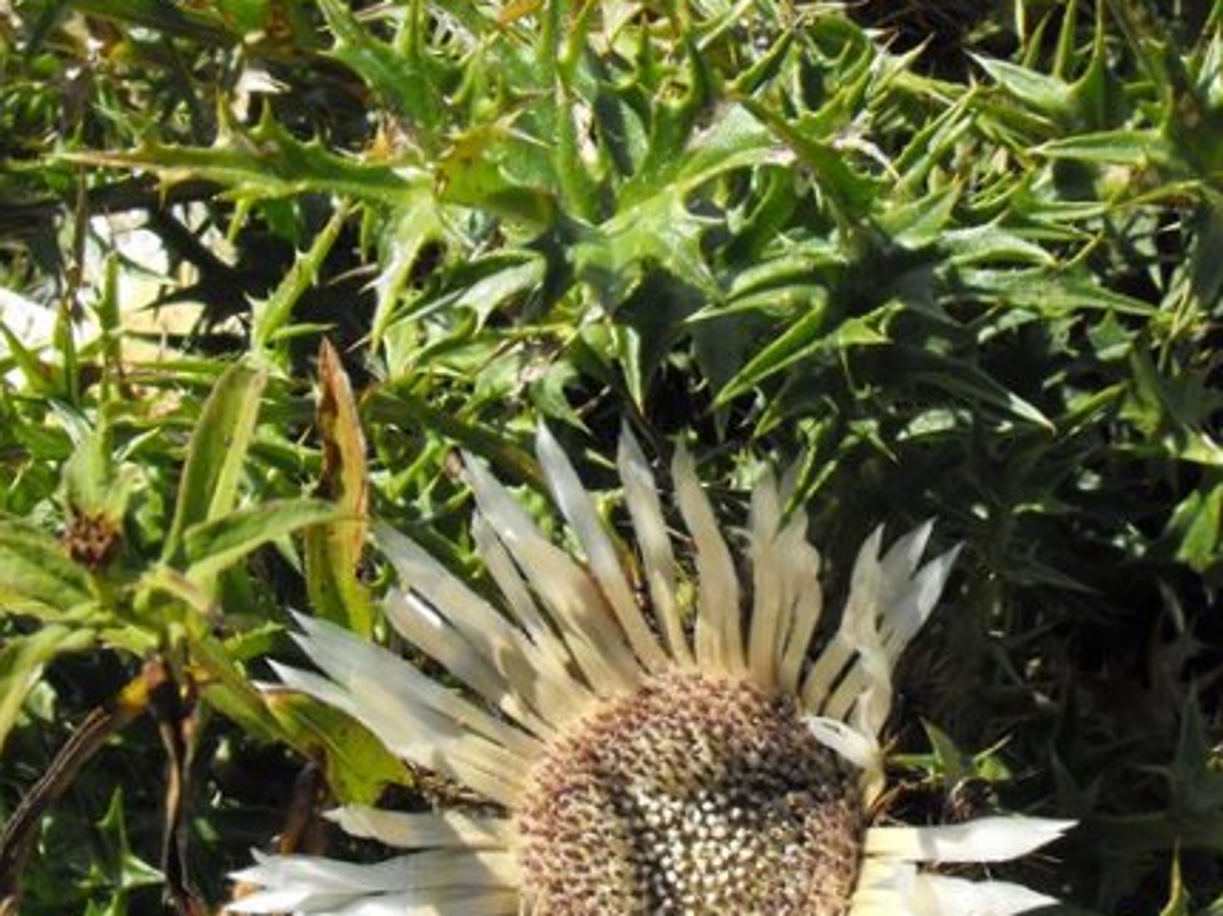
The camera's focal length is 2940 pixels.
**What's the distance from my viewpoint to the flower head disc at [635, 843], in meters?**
0.362 m

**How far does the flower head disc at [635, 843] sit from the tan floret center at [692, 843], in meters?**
0.007 m

